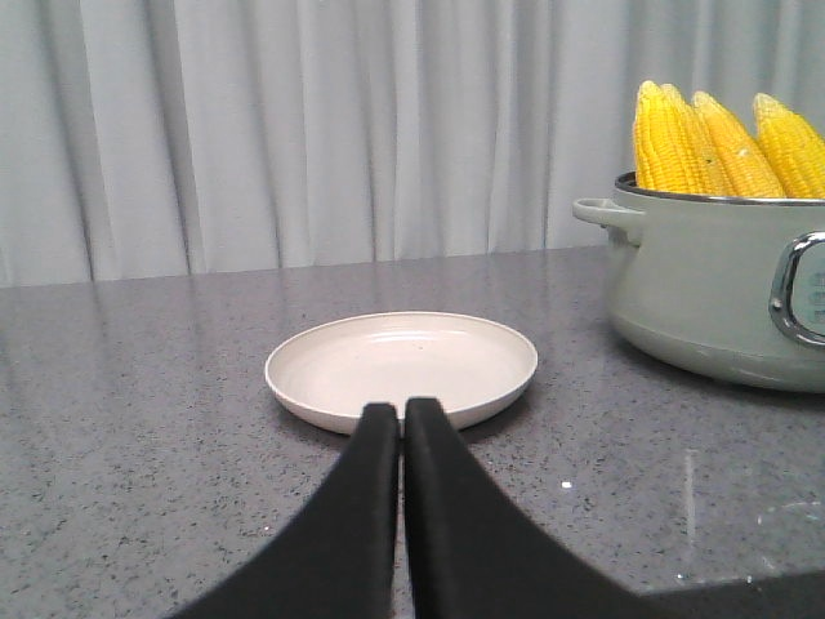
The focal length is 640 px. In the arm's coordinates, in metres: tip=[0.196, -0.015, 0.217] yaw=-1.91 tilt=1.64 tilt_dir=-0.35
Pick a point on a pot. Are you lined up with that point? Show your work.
Pot: pixel (717, 277)
Spot straight below the gripper: (407, 571)
Gap right in the picture ~ 0.205 m
Gap up in the picture ~ 0.287 m
Picture right, in the arm's axes = (cos(yaw), sin(yaw)) = (cos(-1.91), sin(-1.91)) = (-0.333, -0.943)
Picture up, in the arm's axes = (-sin(yaw), cos(yaw)) = (0.943, -0.333)
Move = gap right * picture right + gap up * picture up = 0.205 * (-0.333, -0.943) + 0.287 * (0.943, -0.333) = (0.202, -0.289) m
Target = tip + move = (0.196, -0.015) + (0.202, -0.289) = (0.398, -0.304) m
Length of the move = sqrt(0.202**2 + (-0.289)**2) = 0.353 m
Lined up (within 0.02 m)? 0.353 >= 0.02, so no
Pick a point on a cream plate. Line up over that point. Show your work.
Cream plate: pixel (468, 361)
Spot straight below the gripper: (407, 571)
Gap right in the picture ~ 0.053 m
Gap up in the picture ~ 0.349 m
Picture right, in the arm's axes = (cos(yaw), sin(yaw)) = (cos(-1.91), sin(-1.91)) = (-0.333, -0.943)
Picture up, in the arm's axes = (-sin(yaw), cos(yaw)) = (0.943, -0.333)
Move = gap right * picture right + gap up * picture up = 0.053 * (-0.333, -0.943) + 0.349 * (0.943, -0.333) = (0.311, -0.166) m
Target = tip + move = (0.196, -0.015) + (0.311, -0.166) = (0.507, -0.181) m
Length of the move = sqrt(0.311**2 + (-0.166)**2) = 0.353 m
Already lined up (within 0.02 m)? 0.353 >= 0.02, so no
